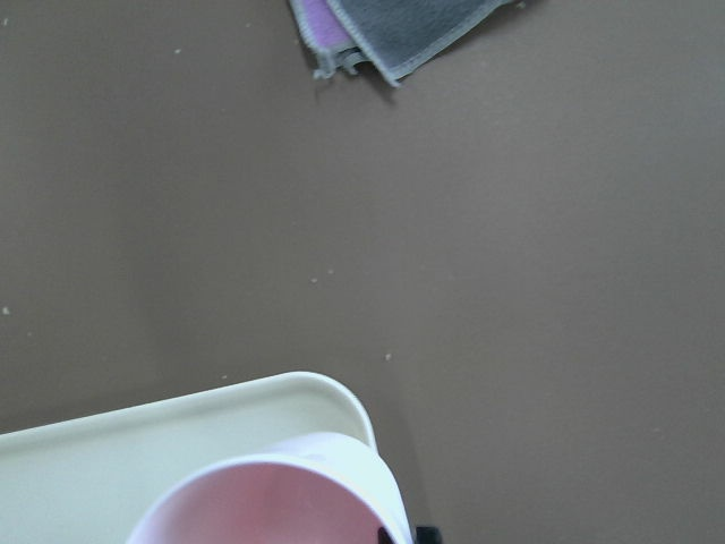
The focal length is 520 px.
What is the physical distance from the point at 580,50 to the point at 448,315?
152mm

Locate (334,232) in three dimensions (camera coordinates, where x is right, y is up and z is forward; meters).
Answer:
(-0.015, 0.019, 0.270)

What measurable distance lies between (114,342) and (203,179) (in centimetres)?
9.8

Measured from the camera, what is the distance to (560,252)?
257 mm

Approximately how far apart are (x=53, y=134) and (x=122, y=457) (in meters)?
0.18

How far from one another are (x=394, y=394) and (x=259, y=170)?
13.6 cm

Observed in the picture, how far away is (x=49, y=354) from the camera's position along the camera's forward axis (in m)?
0.28

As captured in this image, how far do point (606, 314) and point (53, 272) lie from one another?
0.29 m

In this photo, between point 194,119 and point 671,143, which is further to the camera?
point 194,119

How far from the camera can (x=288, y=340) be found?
0.27 metres

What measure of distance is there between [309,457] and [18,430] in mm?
179

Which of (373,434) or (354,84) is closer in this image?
(373,434)

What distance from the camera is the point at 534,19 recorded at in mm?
272

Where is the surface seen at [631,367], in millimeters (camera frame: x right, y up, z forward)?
(127, -46, 248)

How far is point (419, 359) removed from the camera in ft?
0.85

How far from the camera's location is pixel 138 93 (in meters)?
0.29

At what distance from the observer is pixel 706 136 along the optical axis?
25.6 centimetres

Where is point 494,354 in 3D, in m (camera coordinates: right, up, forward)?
(0.064, -0.041, 0.255)

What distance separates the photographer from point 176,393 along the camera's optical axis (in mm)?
269

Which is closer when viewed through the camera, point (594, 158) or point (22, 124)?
point (594, 158)

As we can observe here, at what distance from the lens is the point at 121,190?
0.28 meters
